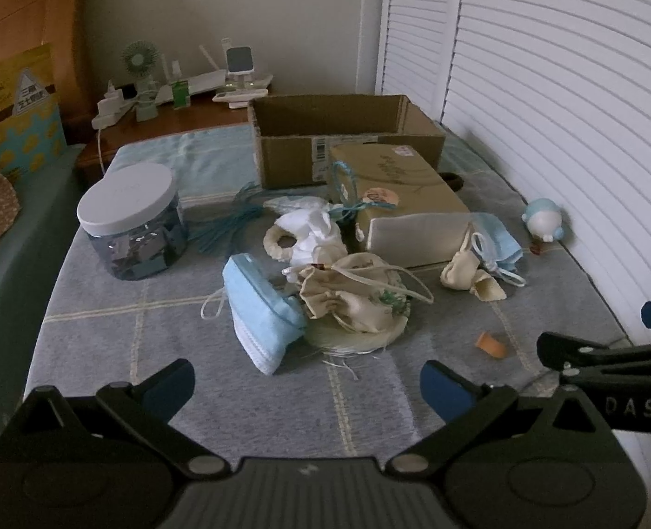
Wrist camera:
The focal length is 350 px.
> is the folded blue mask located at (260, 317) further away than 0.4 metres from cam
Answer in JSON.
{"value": false}
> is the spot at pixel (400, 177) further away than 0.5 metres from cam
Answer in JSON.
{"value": false}
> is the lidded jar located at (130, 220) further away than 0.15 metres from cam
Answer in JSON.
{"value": true}
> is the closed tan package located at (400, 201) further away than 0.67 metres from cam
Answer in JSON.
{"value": false}
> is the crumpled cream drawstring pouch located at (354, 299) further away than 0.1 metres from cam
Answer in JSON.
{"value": true}
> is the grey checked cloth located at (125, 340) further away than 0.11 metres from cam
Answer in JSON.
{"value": true}
